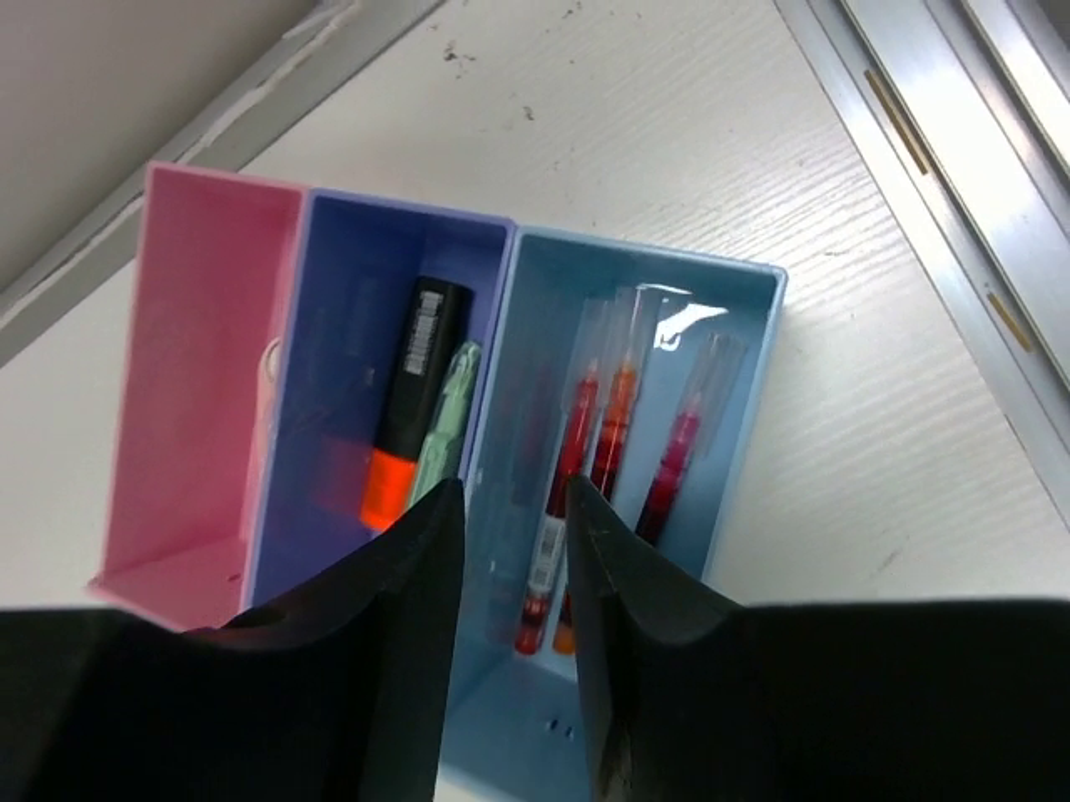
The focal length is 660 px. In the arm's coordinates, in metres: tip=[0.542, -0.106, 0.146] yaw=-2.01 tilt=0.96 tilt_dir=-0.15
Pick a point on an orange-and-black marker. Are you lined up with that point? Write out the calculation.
Orange-and-black marker: pixel (432, 333)
Going straight down, the gripper lands at: (629, 464)
Error right in the picture: about -0.074 m
Error up in the picture: about 0.051 m
Picture right, in the arm's axes = (cos(yaw), sin(yaw)) = (cos(-2.01), sin(-2.01)) = (-0.425, -0.905)
Picture up, in the arm's axes = (-sin(yaw), cos(yaw)) = (0.905, -0.425)
Move = error right * picture right + error up * picture up = -0.074 * (-0.425, -0.905) + 0.051 * (0.905, -0.425) = (0.078, 0.045) m
Target = tip + move = (0.542, -0.106) + (0.078, 0.045) = (0.620, -0.061) m
Distance to move = sqrt(0.078^2 + 0.045^2) = 0.090 m
Lined up (within 0.02 m)? 0.090 >= 0.02, so no
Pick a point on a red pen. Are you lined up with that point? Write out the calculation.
Red pen: pixel (580, 401)
Going straight down, the gripper lands at: (629, 464)
Error right in the picture: about -0.016 m
Error up in the picture: about 0.023 m
Picture right, in the arm's axes = (cos(yaw), sin(yaw)) = (cos(-2.01), sin(-2.01)) = (-0.425, -0.905)
Picture up, in the arm's axes = (-sin(yaw), cos(yaw)) = (0.905, -0.425)
Move = error right * picture right + error up * picture up = -0.016 * (-0.425, -0.905) + 0.023 * (0.905, -0.425) = (0.028, 0.005) m
Target = tip + move = (0.542, -0.106) + (0.028, 0.005) = (0.570, -0.101) m
Distance to move = sqrt(0.028^2 + 0.005^2) = 0.028 m
Lined up (within 0.02 m)? 0.028 >= 0.02, so no
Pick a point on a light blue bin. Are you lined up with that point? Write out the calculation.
Light blue bin: pixel (514, 730)
Going straight down, the gripper lands at: (629, 464)
Error right in the picture: about -0.033 m
Error up in the picture: about -0.088 m
Picture right, in the arm's axes = (cos(yaw), sin(yaw)) = (cos(-2.01), sin(-2.01)) = (-0.425, -0.905)
Picture up, in the arm's axes = (-sin(yaw), cos(yaw)) = (0.905, -0.425)
Move = error right * picture right + error up * picture up = -0.033 * (-0.425, -0.905) + (-0.088) * (0.905, -0.425) = (-0.066, 0.067) m
Target = tip + move = (0.542, -0.106) + (-0.066, 0.067) = (0.476, -0.039) m
Distance to move = sqrt((-0.066)^2 + 0.067^2) = 0.094 m
Lined up (within 0.02 m)? 0.094 >= 0.02, so no
